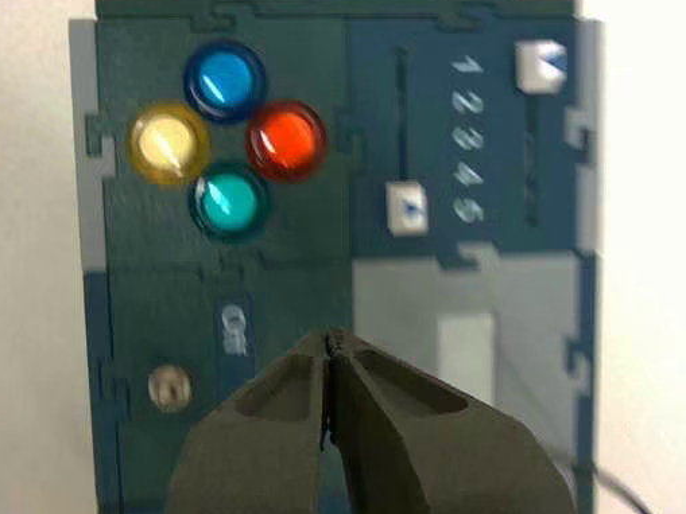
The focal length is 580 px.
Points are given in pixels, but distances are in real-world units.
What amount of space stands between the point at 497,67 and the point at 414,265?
0.291 ft

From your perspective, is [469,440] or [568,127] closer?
[469,440]

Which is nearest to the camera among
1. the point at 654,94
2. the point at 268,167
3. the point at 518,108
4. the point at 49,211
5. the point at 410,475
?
the point at 410,475

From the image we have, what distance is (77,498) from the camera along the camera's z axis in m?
0.311

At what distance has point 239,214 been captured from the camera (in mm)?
220

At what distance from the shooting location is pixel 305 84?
0.750 feet

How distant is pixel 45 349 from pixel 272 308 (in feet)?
0.502

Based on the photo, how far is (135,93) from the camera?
0.714 ft

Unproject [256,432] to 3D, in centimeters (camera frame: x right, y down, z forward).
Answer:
(-1.2, 2.5, 8.1)

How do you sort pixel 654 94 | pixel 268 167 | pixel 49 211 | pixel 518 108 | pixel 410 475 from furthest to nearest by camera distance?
pixel 654 94, pixel 49 211, pixel 518 108, pixel 268 167, pixel 410 475

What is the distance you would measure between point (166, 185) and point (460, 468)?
0.179 meters

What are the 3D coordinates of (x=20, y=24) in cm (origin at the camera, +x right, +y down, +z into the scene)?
(-17.0, -12.3, 28.5)

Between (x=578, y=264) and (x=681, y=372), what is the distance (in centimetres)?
16.9

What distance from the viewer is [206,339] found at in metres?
0.231

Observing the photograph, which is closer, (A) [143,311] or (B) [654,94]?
(A) [143,311]

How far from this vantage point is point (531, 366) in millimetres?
258

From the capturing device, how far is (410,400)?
96 mm

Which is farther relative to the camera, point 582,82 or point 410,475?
point 582,82

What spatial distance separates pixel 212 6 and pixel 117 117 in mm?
58

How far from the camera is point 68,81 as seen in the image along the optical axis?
0.956 ft

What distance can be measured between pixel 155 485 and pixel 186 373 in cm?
4.9

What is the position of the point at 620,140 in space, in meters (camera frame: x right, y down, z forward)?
(0.161, -0.069, 0.350)

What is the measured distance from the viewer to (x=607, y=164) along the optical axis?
35.0cm
